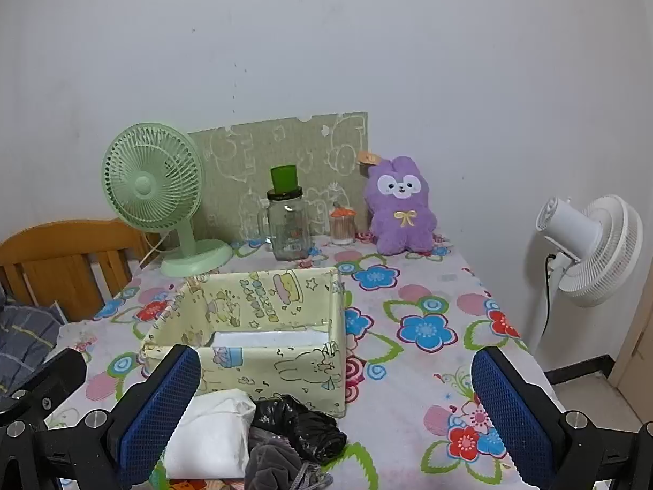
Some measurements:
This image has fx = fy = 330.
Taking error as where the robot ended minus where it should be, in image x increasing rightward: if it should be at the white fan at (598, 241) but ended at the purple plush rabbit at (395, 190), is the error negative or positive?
negative
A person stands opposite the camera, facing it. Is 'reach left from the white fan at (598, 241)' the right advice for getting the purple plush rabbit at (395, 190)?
no
